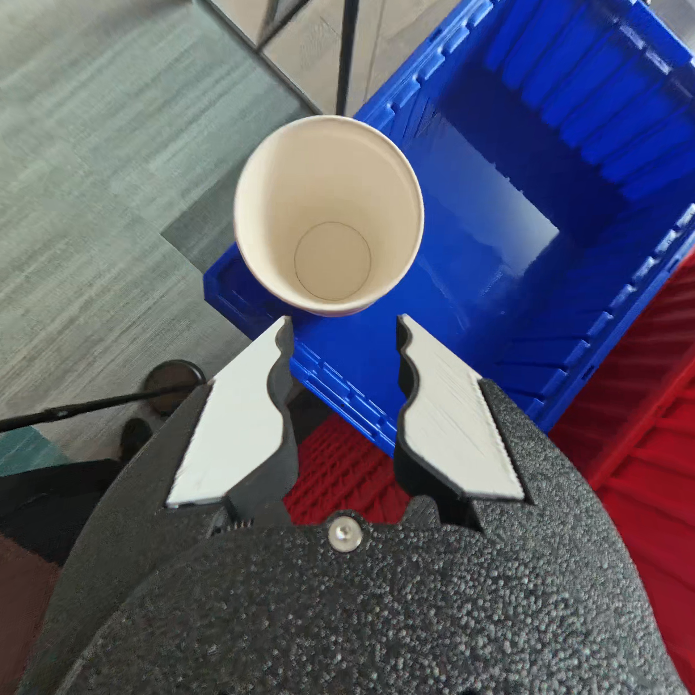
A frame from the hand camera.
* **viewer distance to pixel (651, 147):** 296 mm
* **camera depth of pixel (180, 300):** 1262 mm
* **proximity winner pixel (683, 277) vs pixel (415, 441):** pixel (415, 441)
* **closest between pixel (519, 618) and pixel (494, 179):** pixel (519, 618)
